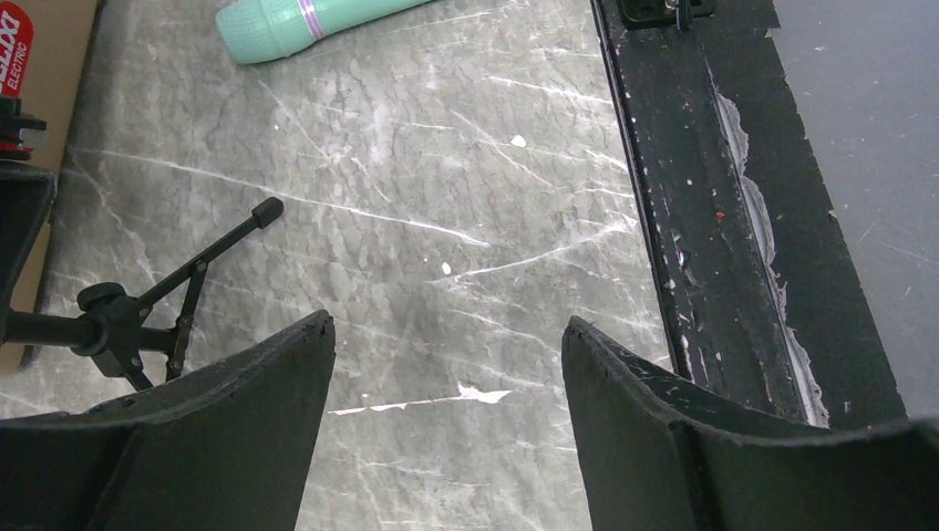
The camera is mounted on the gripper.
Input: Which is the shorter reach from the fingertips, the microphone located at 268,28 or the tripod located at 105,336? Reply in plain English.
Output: That would be the tripod.
